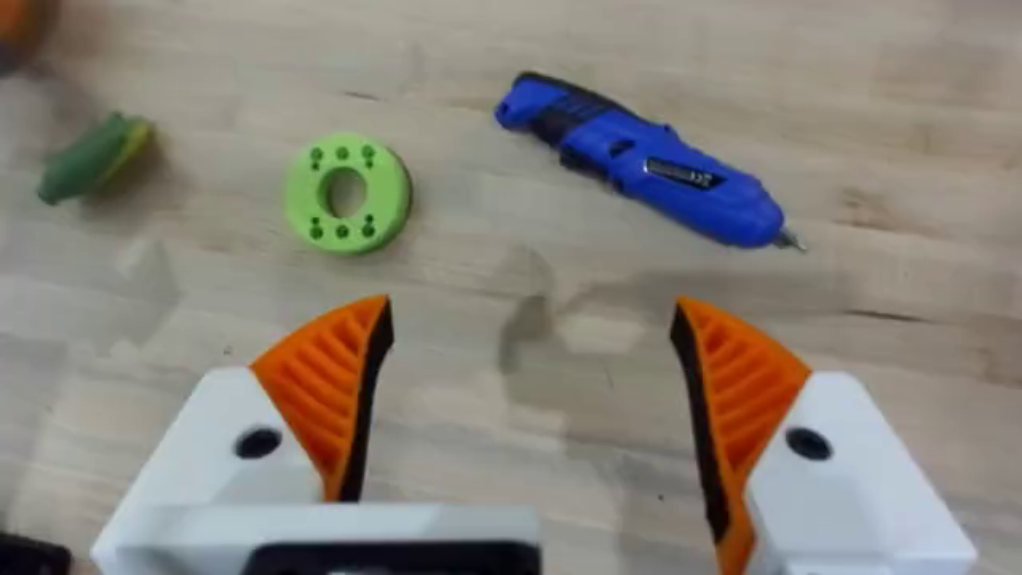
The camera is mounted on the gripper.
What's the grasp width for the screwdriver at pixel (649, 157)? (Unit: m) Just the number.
0.051
